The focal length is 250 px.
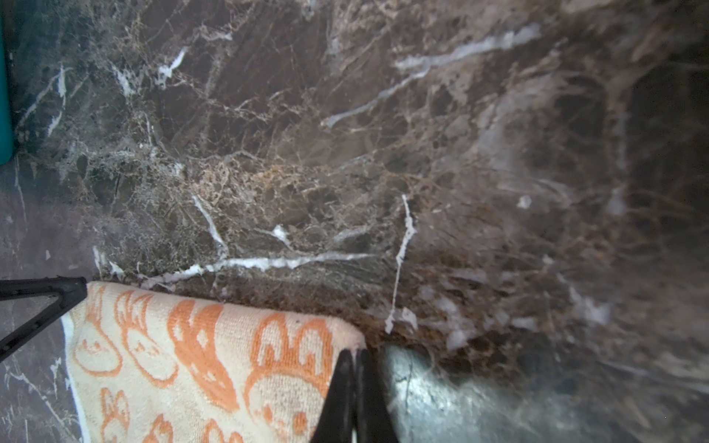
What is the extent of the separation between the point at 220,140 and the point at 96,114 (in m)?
0.127

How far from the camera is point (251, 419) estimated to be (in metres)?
0.131

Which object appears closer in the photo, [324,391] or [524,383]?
[524,383]

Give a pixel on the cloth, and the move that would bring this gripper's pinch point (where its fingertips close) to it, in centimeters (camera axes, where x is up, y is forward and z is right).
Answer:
(230, 364), offset (-2.0, 3.6, -6.3)

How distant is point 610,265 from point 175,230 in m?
0.208

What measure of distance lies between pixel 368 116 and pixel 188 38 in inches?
4.71

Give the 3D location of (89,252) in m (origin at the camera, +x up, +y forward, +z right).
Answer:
(-0.023, 0.197, -0.209)

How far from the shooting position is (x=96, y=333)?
7.42 inches

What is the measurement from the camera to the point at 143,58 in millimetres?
156

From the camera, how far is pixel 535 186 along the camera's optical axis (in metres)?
0.083

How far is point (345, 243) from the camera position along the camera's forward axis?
11.1 centimetres

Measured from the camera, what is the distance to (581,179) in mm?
79

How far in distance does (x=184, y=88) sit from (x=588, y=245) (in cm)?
20.1

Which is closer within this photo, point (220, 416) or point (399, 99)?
point (399, 99)

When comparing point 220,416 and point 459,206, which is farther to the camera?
point 220,416

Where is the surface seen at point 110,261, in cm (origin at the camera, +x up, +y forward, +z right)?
(-2.8, 18.7, -18.3)

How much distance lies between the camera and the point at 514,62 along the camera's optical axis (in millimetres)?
83

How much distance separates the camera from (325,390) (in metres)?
0.109
